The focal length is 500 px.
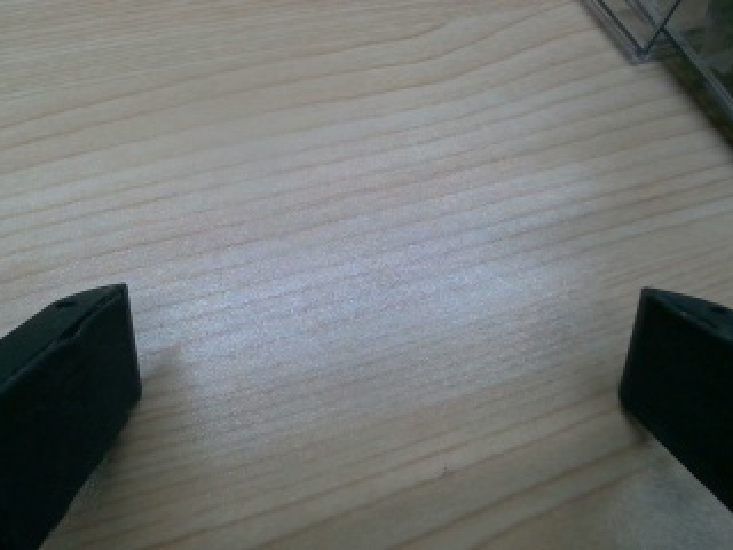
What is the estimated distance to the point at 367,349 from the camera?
11.5 centimetres

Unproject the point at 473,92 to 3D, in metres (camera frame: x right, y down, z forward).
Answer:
(0.031, -0.054, 0.150)

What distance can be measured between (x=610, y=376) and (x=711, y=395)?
0.134 ft

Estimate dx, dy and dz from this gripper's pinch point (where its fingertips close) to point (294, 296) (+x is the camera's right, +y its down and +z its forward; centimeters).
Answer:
(-1.8, -0.2, 0.4)

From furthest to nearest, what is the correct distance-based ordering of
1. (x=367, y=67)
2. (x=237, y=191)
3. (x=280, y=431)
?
(x=367, y=67) → (x=237, y=191) → (x=280, y=431)

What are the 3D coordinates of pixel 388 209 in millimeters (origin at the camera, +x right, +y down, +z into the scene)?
(5, -17, 130)

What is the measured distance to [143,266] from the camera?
11.6 centimetres

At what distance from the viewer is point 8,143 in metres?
0.122

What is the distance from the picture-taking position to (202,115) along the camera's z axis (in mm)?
135

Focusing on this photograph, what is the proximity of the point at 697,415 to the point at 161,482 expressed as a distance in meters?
0.099

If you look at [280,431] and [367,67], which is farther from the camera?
[367,67]

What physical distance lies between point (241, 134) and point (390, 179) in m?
0.043

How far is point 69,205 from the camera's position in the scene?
0.388ft

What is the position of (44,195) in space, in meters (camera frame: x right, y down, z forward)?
(-0.080, -0.020, 0.118)

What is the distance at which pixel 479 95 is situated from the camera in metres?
0.150

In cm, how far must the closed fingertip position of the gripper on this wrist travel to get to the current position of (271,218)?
3.5

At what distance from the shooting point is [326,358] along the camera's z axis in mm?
113

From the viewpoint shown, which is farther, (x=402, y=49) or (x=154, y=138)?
(x=402, y=49)

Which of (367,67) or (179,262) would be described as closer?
(179,262)

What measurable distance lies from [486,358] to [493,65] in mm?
93

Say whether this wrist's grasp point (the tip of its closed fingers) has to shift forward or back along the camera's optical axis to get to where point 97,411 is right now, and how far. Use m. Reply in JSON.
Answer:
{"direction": "back", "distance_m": 0.044}

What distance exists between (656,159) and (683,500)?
9.2 centimetres

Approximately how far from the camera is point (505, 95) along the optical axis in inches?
5.95

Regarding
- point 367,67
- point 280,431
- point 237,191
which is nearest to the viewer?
point 280,431

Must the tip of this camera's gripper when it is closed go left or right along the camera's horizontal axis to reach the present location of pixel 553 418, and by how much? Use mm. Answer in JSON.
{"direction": "right", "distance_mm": 41}

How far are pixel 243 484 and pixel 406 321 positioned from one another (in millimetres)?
51

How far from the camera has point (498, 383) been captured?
0.382 feet
